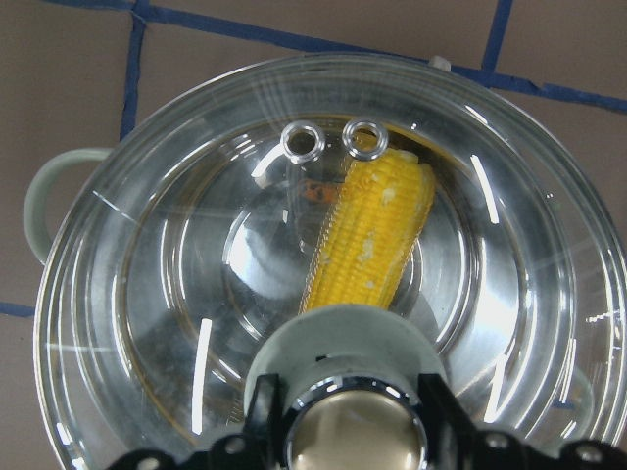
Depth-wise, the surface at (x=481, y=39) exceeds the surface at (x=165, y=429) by 82 mm.
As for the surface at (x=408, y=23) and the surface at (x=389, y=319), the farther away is the surface at (x=408, y=23).
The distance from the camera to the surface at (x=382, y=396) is 132 mm.
